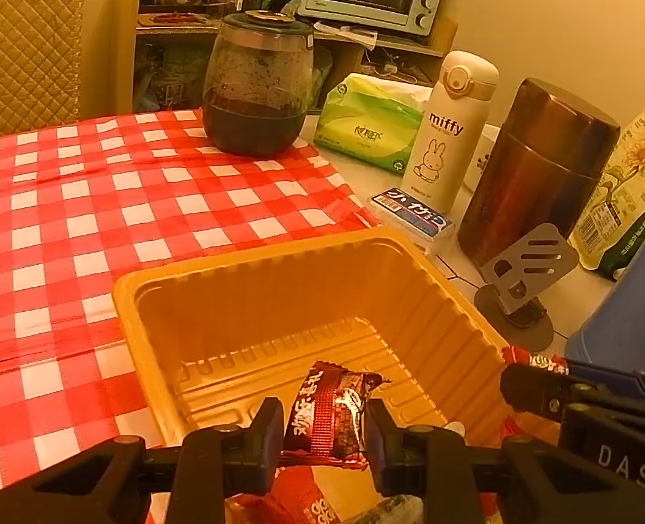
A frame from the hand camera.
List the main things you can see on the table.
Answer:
Checked tablecloth, plastic tray, wrapped snacks, glass jar, tissue pack, white bottle, brown flask
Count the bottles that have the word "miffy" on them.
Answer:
There is one bottle with that word.
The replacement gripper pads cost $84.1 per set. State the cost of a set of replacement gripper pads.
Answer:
A set of replacement gripper pads costs $84.1.
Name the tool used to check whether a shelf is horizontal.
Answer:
A spirit level
The dark red candy wrapper near <331, 422> is how far from the camera? No need to be exact.
Answer:
It's about 15 cm away.
The red-checked tablecloth near <1, 229> is how far from the camera? No need to be exact.
Answer:
Its depth is about 35 cm.
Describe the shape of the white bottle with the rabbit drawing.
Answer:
It is a tall cylinder with a rounded lid.
